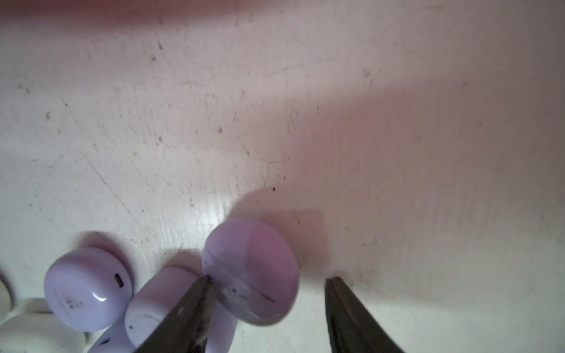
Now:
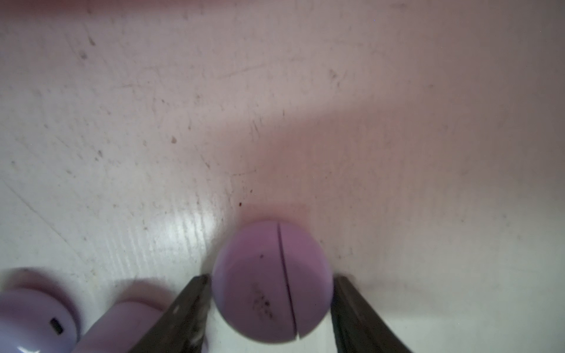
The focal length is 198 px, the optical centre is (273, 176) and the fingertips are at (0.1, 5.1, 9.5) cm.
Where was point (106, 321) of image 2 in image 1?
[155, 282]
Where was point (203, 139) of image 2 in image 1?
[245, 130]
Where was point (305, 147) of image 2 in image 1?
[336, 139]
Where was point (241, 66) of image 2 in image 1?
[282, 65]
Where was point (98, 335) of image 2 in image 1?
[149, 293]
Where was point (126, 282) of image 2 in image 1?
[173, 250]
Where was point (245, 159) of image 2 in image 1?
[281, 148]
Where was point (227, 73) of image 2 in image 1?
[269, 72]
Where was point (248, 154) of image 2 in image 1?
[284, 144]
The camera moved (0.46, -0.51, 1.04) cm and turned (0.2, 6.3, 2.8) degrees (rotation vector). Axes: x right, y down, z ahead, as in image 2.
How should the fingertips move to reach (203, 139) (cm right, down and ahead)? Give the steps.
Match in image 1: (245, 130)
Lens distortion: small
Corrected for the turn = (245, 130) rotated by (-0.2, -6.3, -2.8) degrees = (220, 132)
Parallax in x = 220 - 203 = 17 px
Pixels from centre = 220 - 273 = -53 px
Depth = (focal length · move right - pixels from centre · move ahead) / parallax = (198 · 0.46 - (-53) · 1.04) / 17 = (91.08 - (-55.12)) / 17 = 146.2 / 17 = 8.6 cm
Right of the camera = (x - centre x) · depth / focal length = (203 - 273) · 8.6 / 198 = -3.0 cm
Down from the camera = (y - centre y) · depth / focal length = (139 - 176) · 8.6 / 198 = -1.6 cm
From the fingertips = (right, down, depth) - fingertips = (-3.0, -1.6, 8.6) - (0.1, 5.1, 9.5) = (-3.1, -6.7, -0.9) cm
Between the fingers? no
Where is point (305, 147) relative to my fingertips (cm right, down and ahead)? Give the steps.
Match in image 1: (336, 139)
Lens distortion: small
Corrected for the turn = (336, 139) rotated by (-0.2, -6.3, -2.8) degrees = (311, 138)
Parallax in y = 138 - 147 = -9 px, too small to triangulate
Depth ≈ 8.4 cm
Right of the camera = (x - centre x) · depth / focal length = (305 - 273) · 8.4 / 198 = 1.4 cm
Down from the camera = (y - centre y) · depth / focal length = (147 - 176) · 8.4 / 198 = -1.2 cm
From the fingertips = (right, down, depth) - fingertips = (1.4, -1.2, 8.4) - (0.1, 5.1, 9.5) = (1.3, -6.3, -1.1) cm
Between the fingers? no
